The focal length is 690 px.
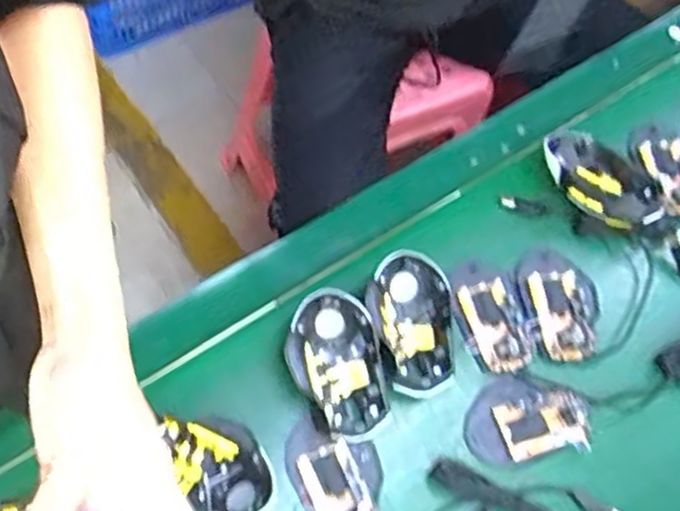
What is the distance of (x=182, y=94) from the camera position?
162.5 cm

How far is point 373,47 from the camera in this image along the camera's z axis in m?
0.856

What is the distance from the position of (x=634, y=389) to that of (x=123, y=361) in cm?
47.2

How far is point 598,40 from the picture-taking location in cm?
99.4

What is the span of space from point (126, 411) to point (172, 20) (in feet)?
4.630

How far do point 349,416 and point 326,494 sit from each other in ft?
0.218

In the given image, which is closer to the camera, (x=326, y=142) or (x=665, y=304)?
(x=665, y=304)

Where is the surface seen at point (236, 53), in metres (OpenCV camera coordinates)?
(-0.237, -0.445, 1.560)

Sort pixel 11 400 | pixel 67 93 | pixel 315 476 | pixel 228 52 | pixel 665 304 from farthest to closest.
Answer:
pixel 228 52 → pixel 665 304 → pixel 315 476 → pixel 11 400 → pixel 67 93

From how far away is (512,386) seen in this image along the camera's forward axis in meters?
0.616

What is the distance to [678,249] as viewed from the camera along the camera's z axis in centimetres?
69.9

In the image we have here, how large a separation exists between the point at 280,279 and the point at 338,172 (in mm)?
264

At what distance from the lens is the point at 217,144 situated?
1.610m

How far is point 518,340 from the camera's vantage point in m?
0.627

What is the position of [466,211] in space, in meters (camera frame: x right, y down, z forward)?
(0.120, -0.042, 0.705)

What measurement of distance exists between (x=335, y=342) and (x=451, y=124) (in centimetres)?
68.7

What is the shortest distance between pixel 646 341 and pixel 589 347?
0.064 metres

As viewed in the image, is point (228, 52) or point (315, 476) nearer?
point (315, 476)

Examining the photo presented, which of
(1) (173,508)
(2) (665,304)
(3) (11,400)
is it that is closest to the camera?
(1) (173,508)

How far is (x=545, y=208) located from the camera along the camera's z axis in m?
0.709

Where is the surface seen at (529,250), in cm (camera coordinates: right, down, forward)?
(17.5, -0.2, 68.2)

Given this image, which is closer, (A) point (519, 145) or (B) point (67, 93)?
(B) point (67, 93)

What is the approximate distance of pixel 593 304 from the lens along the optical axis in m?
0.670
